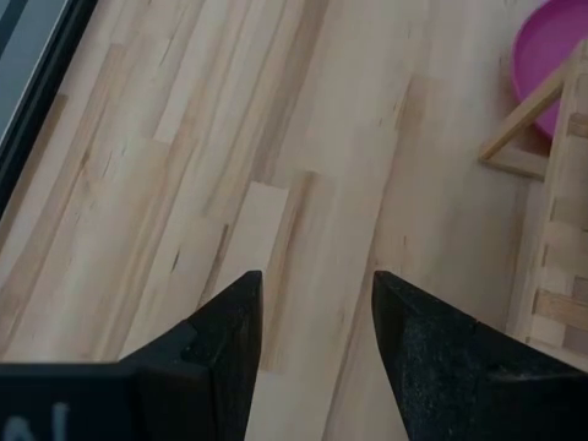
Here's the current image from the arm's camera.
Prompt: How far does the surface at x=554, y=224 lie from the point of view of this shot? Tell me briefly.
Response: Along the camera's viewing axis, the surface at x=554, y=224 is 22.3 centimetres out.

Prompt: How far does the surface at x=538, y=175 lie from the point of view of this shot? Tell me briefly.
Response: Along the camera's viewing axis, the surface at x=538, y=175 is 39.4 centimetres out.

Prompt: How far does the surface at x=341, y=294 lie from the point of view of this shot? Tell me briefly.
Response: Along the camera's viewing axis, the surface at x=341, y=294 is 38.3 centimetres out.

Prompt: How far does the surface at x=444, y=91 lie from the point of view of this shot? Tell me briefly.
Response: Along the camera's viewing axis, the surface at x=444, y=91 is 42.7 centimetres out.

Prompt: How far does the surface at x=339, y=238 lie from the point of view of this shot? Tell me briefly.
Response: Along the camera's viewing axis, the surface at x=339, y=238 is 39.6 centimetres out.

